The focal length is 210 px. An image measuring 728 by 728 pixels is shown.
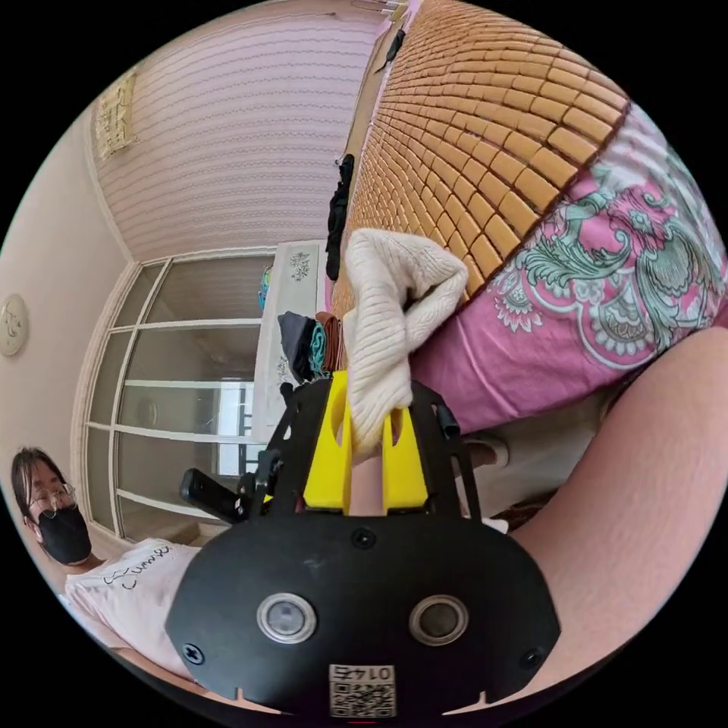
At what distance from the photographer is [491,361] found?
0.517 ft

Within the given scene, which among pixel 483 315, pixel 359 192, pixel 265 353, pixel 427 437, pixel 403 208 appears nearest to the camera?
pixel 427 437

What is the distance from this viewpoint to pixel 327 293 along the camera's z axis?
1.535 meters

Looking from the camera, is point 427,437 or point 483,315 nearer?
point 427,437

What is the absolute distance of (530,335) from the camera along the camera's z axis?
12.0cm

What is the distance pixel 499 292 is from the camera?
140 millimetres

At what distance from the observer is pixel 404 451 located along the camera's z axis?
73 mm

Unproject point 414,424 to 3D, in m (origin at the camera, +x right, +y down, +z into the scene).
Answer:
(0.020, 0.022, 0.084)

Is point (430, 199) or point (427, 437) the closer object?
point (427, 437)

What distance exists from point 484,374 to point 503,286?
7.5cm

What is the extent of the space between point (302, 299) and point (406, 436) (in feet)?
5.494

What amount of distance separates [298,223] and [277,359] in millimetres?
1313

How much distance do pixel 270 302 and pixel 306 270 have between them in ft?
1.429

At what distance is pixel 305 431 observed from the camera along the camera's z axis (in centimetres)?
8.0

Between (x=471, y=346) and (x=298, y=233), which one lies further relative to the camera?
(x=298, y=233)

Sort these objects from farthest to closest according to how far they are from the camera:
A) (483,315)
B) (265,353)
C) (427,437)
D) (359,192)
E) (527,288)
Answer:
(265,353) > (359,192) > (483,315) > (527,288) > (427,437)

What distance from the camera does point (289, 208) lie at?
1.479 metres

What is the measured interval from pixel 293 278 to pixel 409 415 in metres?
1.839

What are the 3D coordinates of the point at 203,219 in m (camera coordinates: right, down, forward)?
(-1.508, -1.400, 1.307)

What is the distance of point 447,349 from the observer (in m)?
0.208

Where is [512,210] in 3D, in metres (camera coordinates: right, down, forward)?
(0.107, -0.118, 0.106)

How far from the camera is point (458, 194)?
0.160 metres

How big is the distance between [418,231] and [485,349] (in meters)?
0.197
